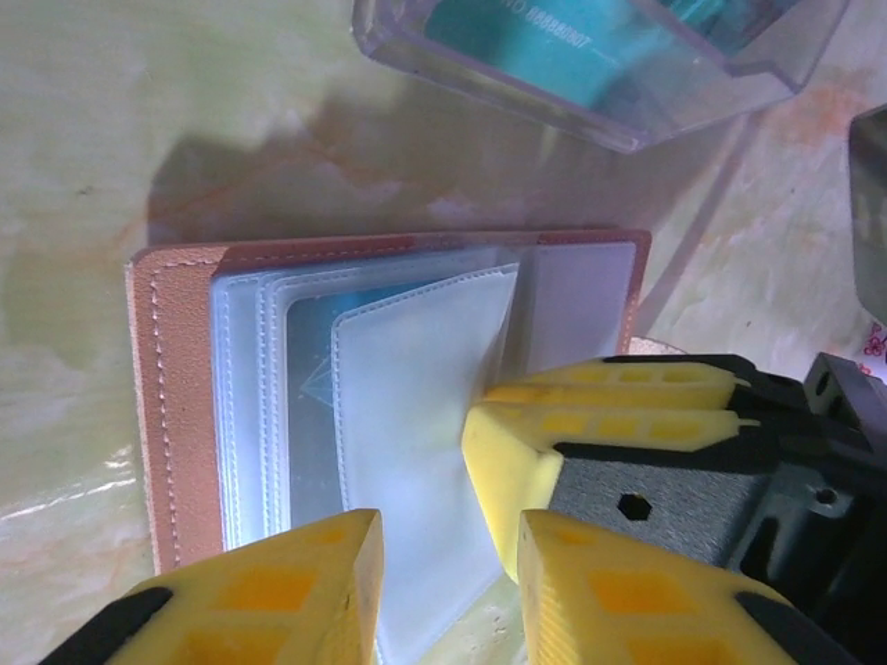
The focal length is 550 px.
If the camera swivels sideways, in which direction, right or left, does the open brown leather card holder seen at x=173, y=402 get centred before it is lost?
Left.
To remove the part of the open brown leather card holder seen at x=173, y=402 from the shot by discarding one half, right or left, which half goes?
Left.
